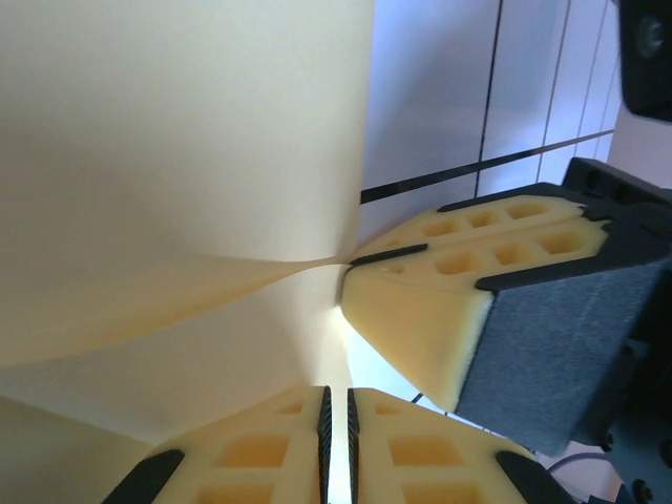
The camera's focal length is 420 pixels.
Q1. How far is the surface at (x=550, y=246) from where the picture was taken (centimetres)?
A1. ~10.2 cm

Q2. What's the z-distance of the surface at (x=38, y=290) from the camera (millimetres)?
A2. ~61 mm

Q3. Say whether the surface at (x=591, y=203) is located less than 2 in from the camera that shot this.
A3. nope

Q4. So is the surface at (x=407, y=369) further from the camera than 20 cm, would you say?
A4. nope

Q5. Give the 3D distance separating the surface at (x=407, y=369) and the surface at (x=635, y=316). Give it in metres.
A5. ~0.051 m

